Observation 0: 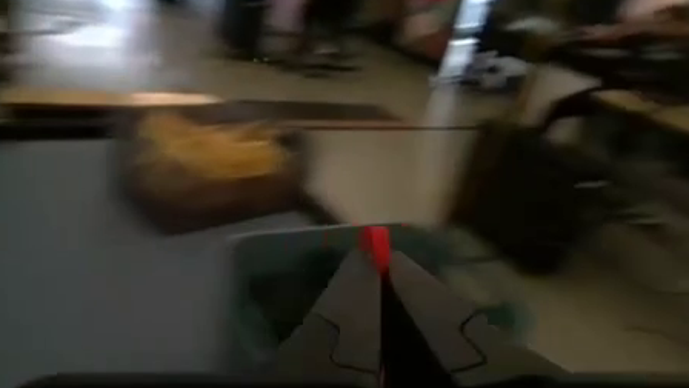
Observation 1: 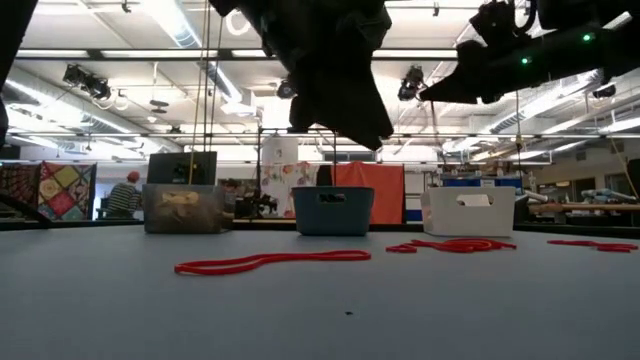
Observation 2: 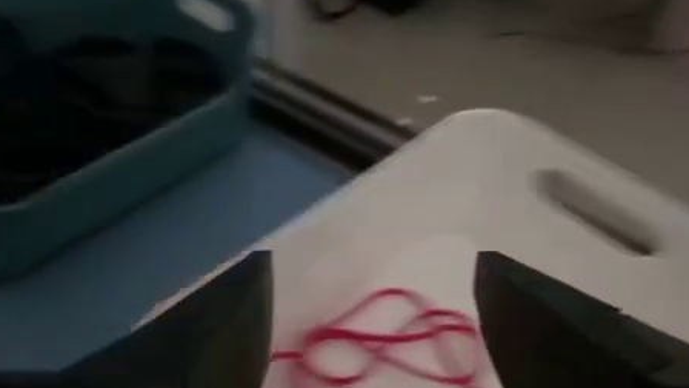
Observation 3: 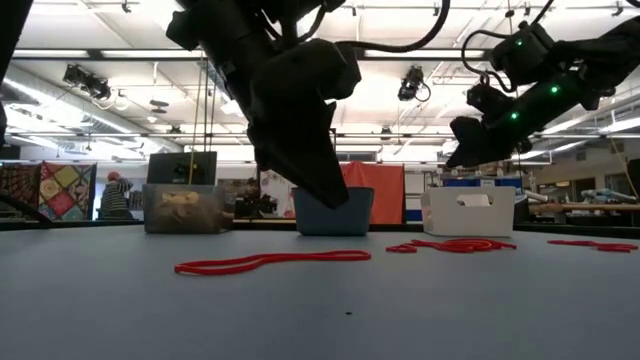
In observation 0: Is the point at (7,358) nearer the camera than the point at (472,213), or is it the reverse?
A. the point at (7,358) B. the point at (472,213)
A
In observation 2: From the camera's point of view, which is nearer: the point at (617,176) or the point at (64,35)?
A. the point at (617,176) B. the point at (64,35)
A
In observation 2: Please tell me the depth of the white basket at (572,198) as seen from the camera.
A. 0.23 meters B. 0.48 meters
A
